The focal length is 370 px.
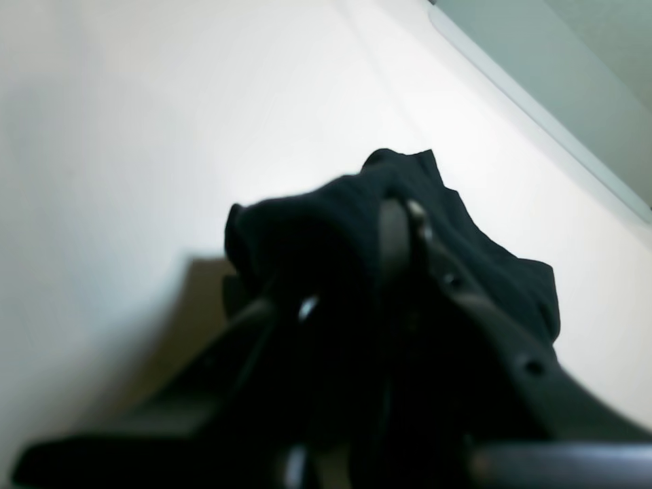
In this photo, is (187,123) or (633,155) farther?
(633,155)

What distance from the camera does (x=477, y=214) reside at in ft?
1.236

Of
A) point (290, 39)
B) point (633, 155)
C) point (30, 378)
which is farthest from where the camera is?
point (633, 155)

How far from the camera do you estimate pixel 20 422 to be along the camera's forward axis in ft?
0.584

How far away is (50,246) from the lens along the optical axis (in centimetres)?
21.4

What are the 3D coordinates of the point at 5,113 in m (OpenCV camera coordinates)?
(-0.184, -0.076, 0.238)

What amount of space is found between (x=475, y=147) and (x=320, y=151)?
22.2 cm

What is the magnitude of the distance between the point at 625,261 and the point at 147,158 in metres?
0.605

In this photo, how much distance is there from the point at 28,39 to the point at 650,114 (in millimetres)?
750

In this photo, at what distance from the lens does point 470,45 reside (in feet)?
1.799

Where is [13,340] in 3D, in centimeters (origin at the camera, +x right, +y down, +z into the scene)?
(-14.5, 4.5, 19.1)

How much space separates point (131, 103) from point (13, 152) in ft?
0.250

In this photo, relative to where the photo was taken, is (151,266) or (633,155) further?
(633,155)

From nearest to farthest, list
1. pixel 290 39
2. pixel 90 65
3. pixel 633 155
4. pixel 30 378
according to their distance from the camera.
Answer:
pixel 30 378
pixel 90 65
pixel 290 39
pixel 633 155

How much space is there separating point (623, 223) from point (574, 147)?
14.8cm

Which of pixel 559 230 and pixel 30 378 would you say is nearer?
pixel 30 378

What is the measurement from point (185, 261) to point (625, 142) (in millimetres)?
697

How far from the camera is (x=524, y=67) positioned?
1.796 ft

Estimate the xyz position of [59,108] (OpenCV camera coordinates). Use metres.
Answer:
(-0.164, -0.085, 0.252)

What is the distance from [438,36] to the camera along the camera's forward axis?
0.524 metres

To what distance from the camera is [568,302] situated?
385 millimetres

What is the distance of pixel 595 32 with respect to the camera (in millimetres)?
476

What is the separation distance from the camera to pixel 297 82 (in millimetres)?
356
